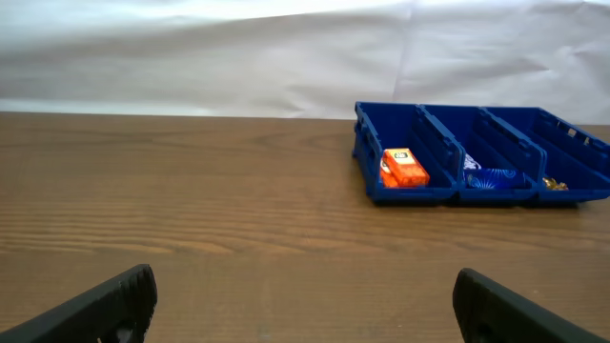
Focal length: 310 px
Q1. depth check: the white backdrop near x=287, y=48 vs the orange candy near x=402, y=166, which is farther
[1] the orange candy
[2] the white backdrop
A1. [2] the white backdrop

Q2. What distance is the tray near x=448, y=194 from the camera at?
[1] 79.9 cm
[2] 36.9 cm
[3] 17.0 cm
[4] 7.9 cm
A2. [2] 36.9 cm

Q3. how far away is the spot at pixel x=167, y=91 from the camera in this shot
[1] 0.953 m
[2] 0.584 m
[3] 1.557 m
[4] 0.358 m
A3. [2] 0.584 m

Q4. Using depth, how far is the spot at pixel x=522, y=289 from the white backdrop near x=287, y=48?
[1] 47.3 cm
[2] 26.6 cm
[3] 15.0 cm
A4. [1] 47.3 cm

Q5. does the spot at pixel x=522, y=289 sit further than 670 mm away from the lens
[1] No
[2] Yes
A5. [1] No

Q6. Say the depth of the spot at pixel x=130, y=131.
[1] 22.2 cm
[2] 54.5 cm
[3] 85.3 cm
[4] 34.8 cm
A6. [2] 54.5 cm

